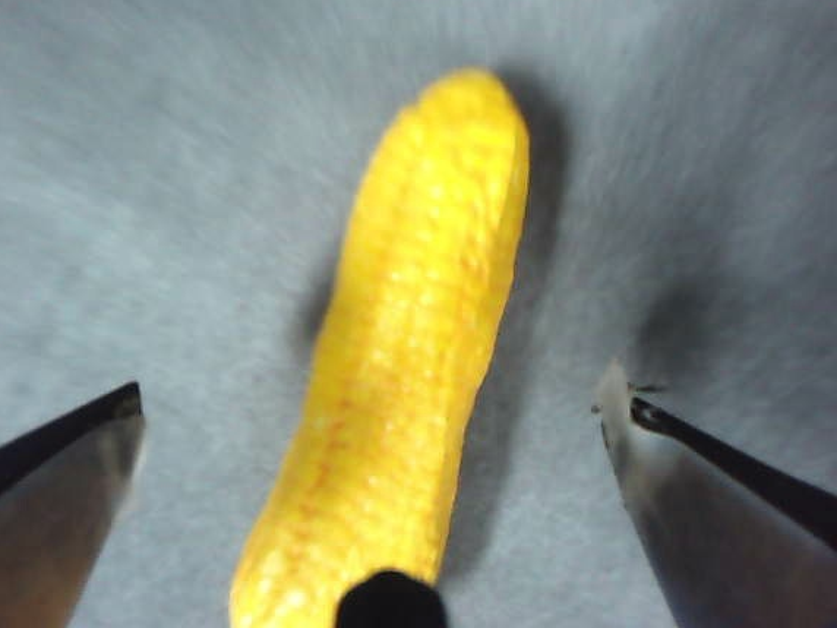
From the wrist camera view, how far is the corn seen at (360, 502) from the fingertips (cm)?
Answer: About 2.1 centimetres straight-line.
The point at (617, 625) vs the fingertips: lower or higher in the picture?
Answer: The point at (617, 625) is lower in the picture.
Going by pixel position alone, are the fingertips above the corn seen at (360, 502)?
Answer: Yes.
